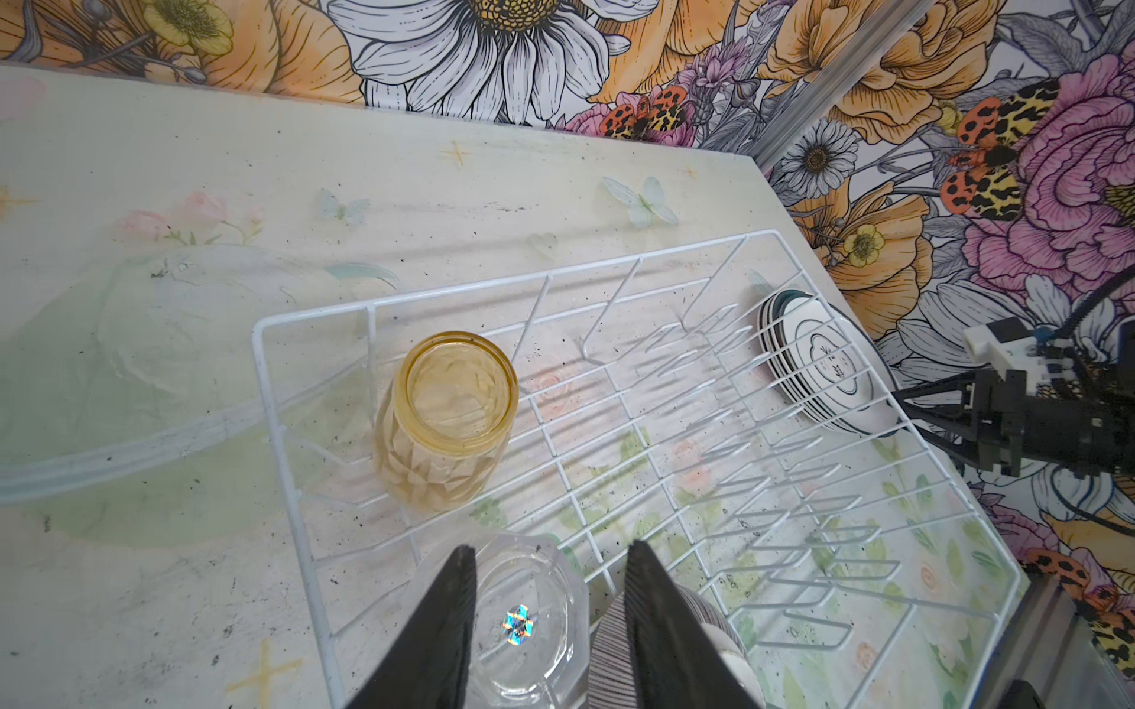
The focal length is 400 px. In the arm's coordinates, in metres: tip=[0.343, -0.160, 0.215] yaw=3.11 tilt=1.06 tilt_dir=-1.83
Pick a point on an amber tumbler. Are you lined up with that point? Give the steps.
Amber tumbler: at (451, 417)
Where the gripper would land if lowered vertically: (431, 594)
Offset right in the picture ~ -0.016 m (measured in the arm's xy plane; from this camera angle, the point appears right of the landing spot)
Offset up in the picture ~ 0.068 m
Picture right, in the arm's axes = (cos(yaw), sin(yaw)) = (cos(3.11), sin(3.11)) = (-1.000, 0.032)
Picture up, in the arm's axes = (-sin(yaw), cos(yaw)) = (-0.032, -1.000)
Move = offset right * picture right + offset up * picture up = -0.016 * (-1.000, 0.032) + 0.068 * (-0.032, -1.000) = (0.014, -0.069) m
Goal = tip + move = (0.343, -0.160) + (0.014, -0.069) = (0.357, -0.229) m
Distance to move = sqrt(0.014**2 + (-0.069)**2) = 0.070 m
Lined up (within 0.02 m)? 0.070 >= 0.02, so no
